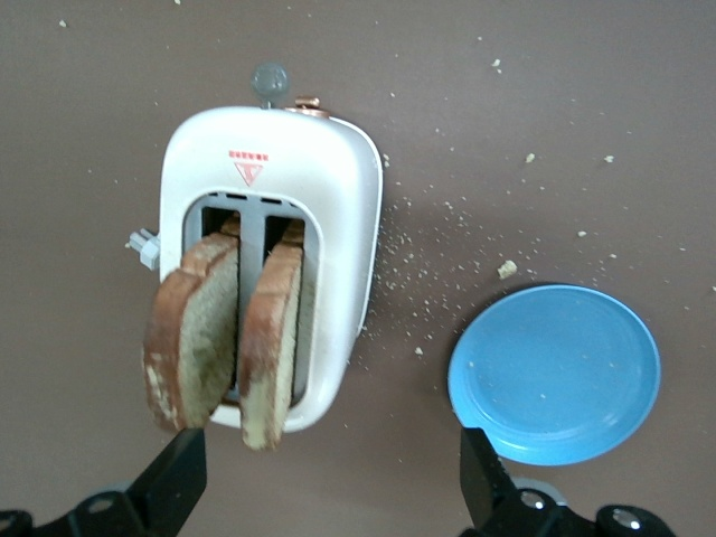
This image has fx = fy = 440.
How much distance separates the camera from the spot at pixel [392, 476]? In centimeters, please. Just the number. 51
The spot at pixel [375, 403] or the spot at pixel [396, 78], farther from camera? spot at pixel [375, 403]
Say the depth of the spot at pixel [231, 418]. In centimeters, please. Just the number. 31
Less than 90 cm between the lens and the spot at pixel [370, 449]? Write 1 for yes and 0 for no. 1
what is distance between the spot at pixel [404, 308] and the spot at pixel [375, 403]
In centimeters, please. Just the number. 12
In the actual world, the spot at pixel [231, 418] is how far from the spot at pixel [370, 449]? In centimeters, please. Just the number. 24
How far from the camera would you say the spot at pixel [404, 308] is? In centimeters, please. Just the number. 44
